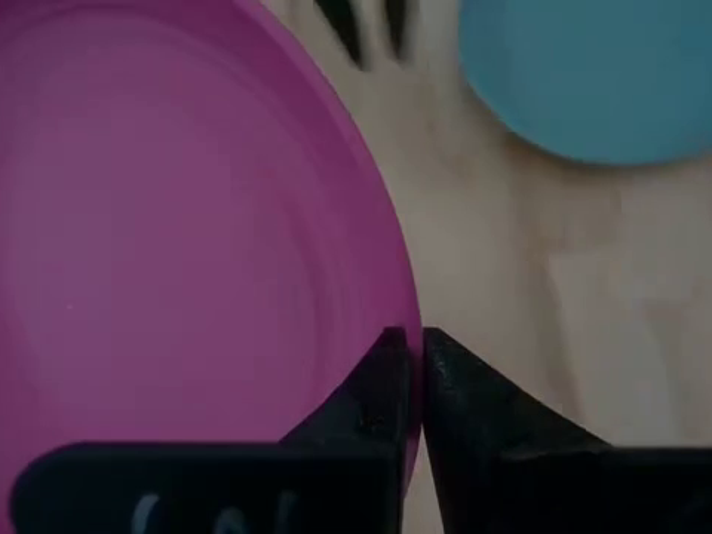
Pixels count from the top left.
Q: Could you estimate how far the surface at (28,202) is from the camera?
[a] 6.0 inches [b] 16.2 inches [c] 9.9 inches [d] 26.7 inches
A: a
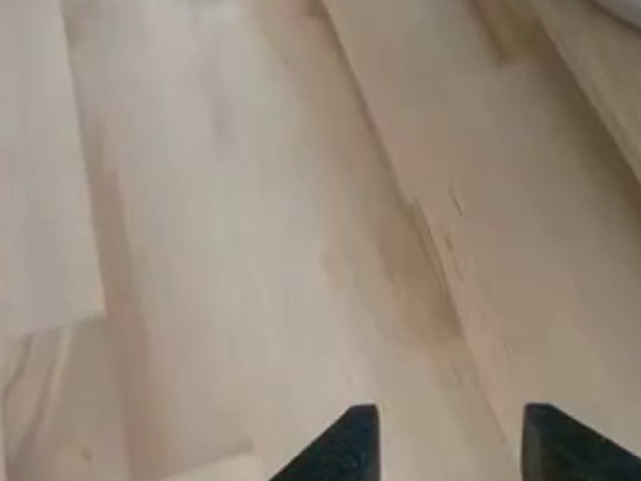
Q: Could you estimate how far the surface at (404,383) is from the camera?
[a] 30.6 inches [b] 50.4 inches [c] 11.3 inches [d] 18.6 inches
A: c
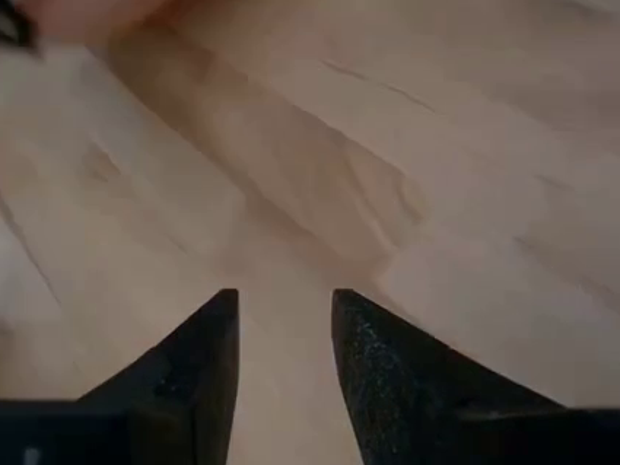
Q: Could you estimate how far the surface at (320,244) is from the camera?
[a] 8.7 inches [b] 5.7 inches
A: a
